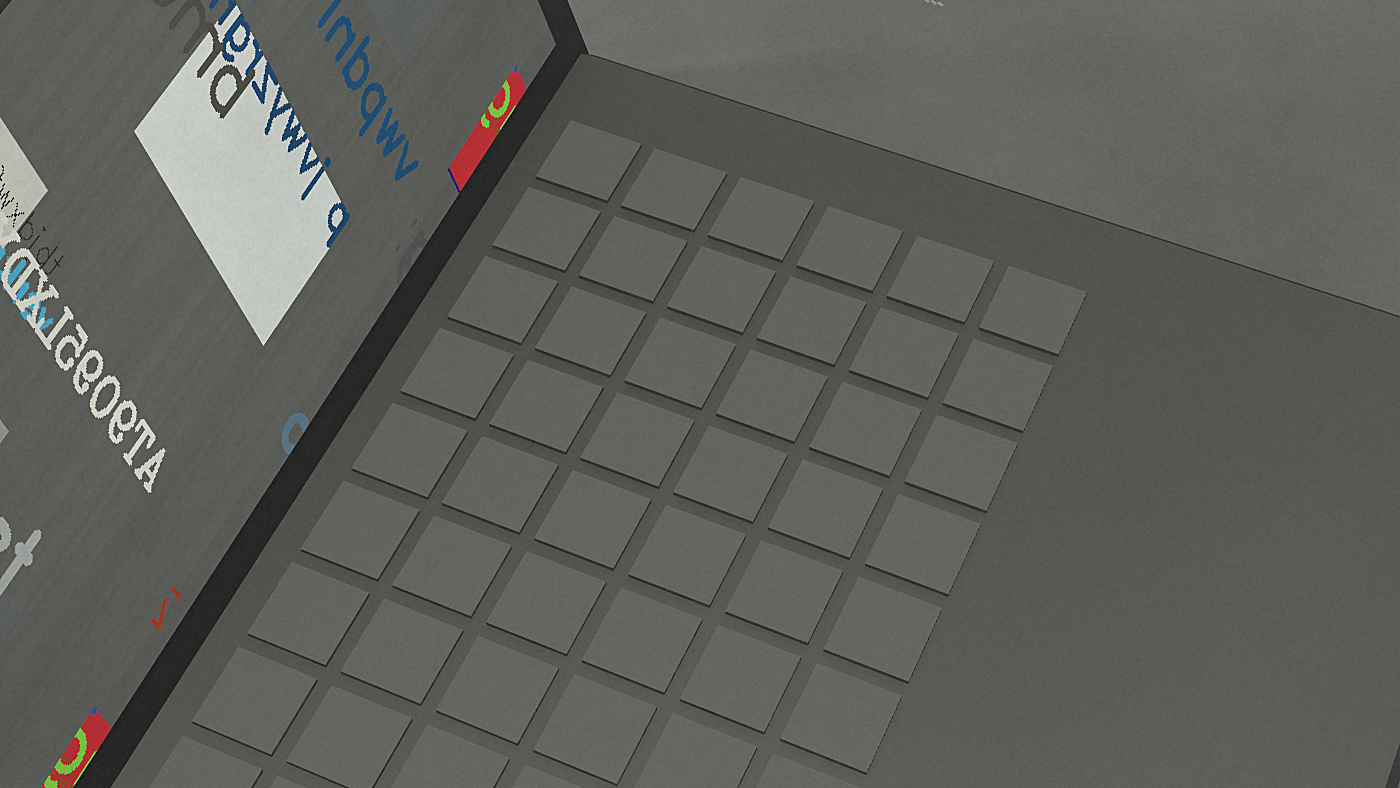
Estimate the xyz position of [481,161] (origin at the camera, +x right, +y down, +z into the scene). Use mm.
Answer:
(-43, -46, 492)

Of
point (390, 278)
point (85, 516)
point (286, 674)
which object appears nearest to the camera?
point (85, 516)

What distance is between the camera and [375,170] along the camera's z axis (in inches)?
18.13

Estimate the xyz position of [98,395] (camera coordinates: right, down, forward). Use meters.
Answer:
(-0.098, 0.000, 0.404)

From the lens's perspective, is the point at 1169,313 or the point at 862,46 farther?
the point at 862,46

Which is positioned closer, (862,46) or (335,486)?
(335,486)

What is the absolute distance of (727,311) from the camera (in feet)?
1.566

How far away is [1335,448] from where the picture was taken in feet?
1.497

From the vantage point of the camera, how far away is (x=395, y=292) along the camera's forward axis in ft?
1.555

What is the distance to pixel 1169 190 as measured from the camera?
50.7cm

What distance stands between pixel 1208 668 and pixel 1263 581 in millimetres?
21

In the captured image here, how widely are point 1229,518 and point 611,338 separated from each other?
120 mm

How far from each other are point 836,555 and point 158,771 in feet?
0.409

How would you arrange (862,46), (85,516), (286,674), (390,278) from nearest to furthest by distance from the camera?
(85,516) < (286,674) < (390,278) < (862,46)

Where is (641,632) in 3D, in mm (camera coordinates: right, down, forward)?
(-10, 42, 438)

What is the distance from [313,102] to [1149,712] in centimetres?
18.1

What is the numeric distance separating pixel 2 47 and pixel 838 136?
0.611ft

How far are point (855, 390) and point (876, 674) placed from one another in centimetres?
6.0

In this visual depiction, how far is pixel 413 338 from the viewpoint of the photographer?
0.477m

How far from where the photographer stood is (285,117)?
43.4 cm

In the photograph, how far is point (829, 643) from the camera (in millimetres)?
436

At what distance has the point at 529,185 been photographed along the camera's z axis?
0.498m
